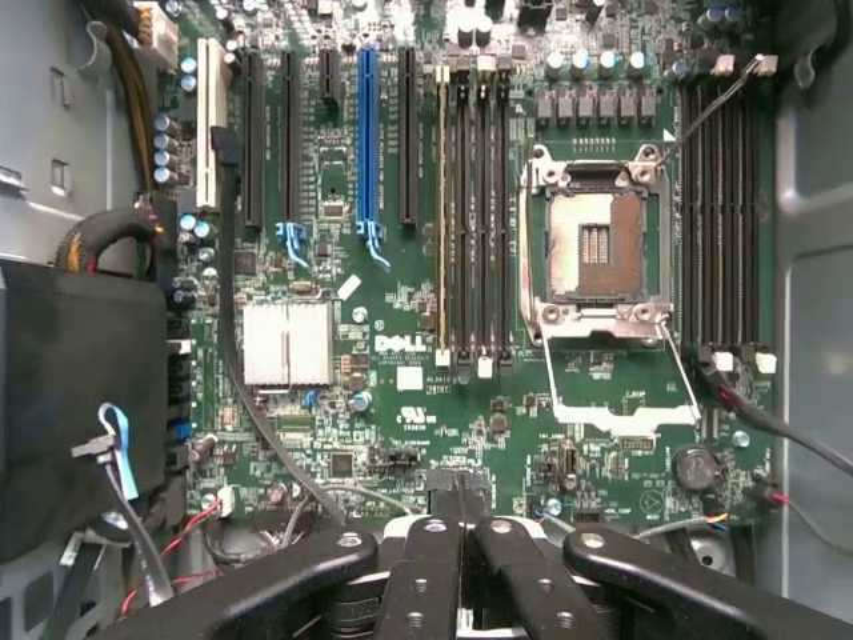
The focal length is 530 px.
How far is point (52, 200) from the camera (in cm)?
21.8
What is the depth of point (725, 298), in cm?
26.4
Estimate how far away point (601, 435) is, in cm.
27.2
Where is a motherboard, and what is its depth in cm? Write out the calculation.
Pixel: (504, 212)
Endpoints: (178, 264), (771, 262)
Size in the image = √((771 − 178)² + (264 − 262)²) = 593 px
Actual size ≈ 31.1 cm
Depth = focal length × actual size ÷ size in the image = 530 × 31.1 ÷ 593 = 27.8 cm
